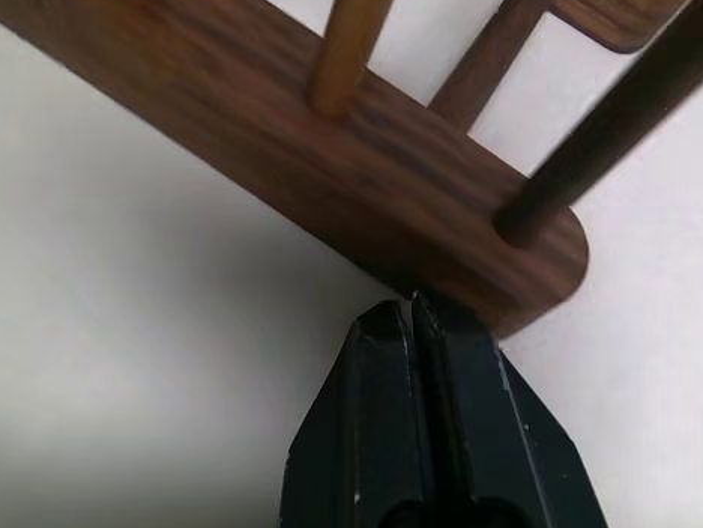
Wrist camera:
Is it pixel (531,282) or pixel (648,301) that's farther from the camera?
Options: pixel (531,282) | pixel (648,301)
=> pixel (648,301)
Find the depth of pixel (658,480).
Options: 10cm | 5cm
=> 10cm
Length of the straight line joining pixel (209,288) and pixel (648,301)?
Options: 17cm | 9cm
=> 9cm
